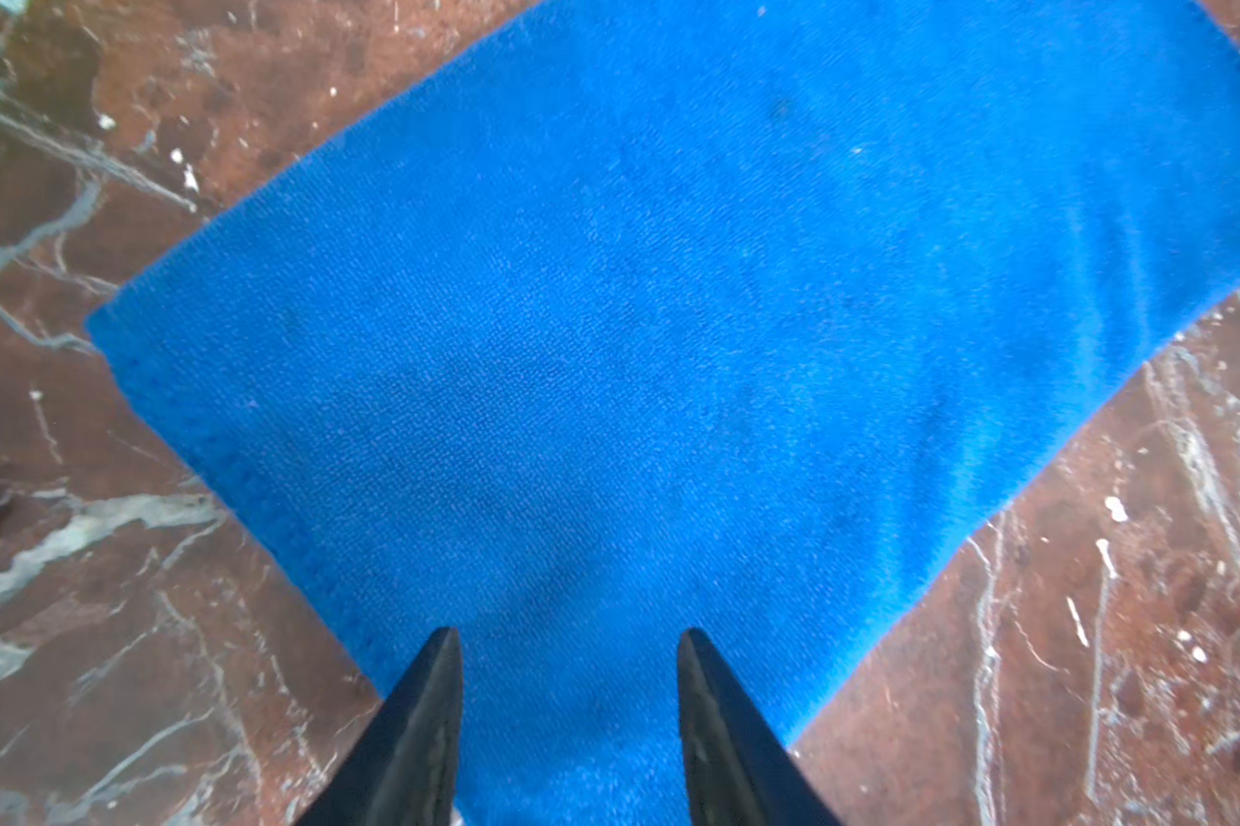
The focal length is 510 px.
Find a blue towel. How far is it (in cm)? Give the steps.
Pixel: (631, 355)
Opposite edges: (523, 15), (952, 554)
Size in the image = √((952 − 523)² + (554 − 15)²) = 689 px
Actual size ≈ 17.0 cm
Depth = focal length × actual size ÷ size in the image = 510 × 17.0 ÷ 689 = 12.6 cm
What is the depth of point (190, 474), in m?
0.116
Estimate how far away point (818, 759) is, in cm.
14.1
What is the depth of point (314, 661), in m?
0.119
